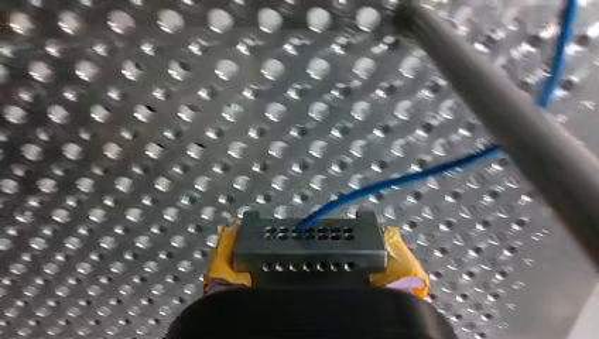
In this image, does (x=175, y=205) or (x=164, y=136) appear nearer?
(x=164, y=136)

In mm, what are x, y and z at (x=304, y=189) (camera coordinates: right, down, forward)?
(2, 4, 221)

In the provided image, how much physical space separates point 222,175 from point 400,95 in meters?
0.095

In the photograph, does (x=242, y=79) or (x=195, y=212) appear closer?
(x=242, y=79)

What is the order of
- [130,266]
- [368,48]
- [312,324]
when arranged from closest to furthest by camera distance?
[312,324]
[368,48]
[130,266]

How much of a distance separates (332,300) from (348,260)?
0.036 m

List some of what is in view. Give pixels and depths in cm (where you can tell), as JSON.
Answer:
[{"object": "upright post", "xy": [509, 127], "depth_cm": 9.1}, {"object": "blue cable", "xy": [394, 184]}]

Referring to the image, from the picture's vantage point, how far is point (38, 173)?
0.705 feet

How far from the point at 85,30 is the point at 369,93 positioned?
0.122 meters

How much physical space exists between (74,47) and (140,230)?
4.02 inches

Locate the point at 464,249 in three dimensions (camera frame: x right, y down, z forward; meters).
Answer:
(0.094, 0.039, 0.246)

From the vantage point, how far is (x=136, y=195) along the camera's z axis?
0.733 feet

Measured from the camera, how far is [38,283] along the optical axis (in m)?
0.262

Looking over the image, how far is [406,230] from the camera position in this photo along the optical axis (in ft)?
0.781

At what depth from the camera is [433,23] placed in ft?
0.493

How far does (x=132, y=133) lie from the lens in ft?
0.671

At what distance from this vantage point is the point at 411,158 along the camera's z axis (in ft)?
0.691

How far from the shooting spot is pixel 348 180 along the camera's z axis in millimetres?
218
